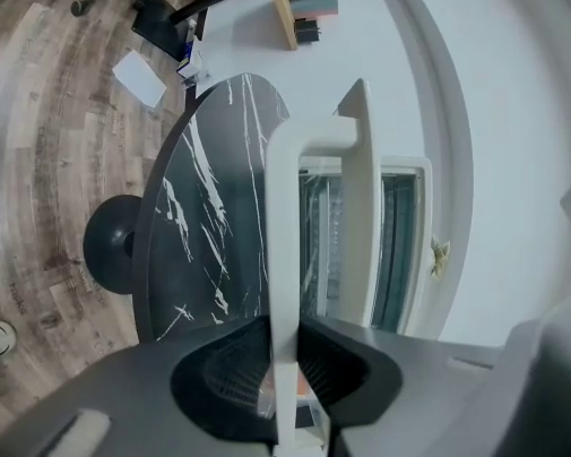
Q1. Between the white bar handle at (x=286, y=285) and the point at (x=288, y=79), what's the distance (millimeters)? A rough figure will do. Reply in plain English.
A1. About 1010 mm, straight-line.

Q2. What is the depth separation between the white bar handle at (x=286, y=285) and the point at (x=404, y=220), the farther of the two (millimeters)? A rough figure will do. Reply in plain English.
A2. About 206 mm further away.

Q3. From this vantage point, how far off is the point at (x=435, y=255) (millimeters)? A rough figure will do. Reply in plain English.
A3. Somewhere near 285 mm.

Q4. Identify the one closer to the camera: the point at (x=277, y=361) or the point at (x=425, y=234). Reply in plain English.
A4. It's the point at (x=277, y=361).

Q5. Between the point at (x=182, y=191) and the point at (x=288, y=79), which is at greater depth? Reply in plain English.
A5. Looks like the point at (x=288, y=79).

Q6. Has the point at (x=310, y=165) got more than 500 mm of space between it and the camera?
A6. No

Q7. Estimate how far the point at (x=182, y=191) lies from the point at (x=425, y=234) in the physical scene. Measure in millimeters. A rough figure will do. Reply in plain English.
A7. It's about 335 mm.

